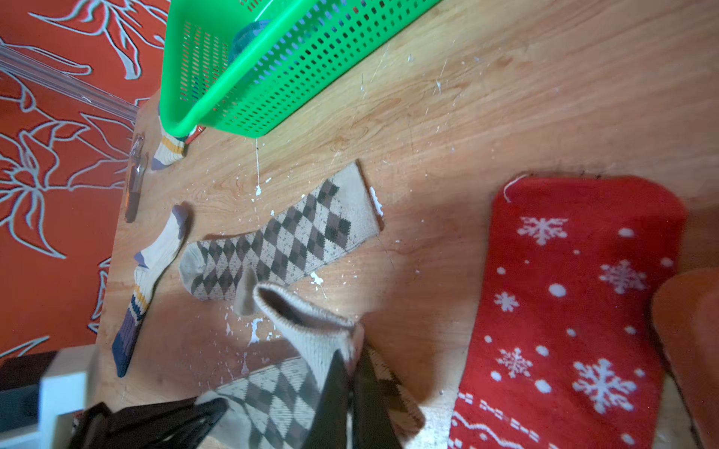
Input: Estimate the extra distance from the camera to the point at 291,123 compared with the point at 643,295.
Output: Close to 191 mm.
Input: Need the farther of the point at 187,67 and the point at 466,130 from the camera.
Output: The farther one is the point at 187,67.
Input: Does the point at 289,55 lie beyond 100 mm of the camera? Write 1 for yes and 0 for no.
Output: 1
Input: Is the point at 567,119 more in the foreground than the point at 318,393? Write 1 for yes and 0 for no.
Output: 1
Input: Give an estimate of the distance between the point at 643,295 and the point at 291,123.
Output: The distance is about 324 mm.
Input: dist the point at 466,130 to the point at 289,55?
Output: 161 mm or so.
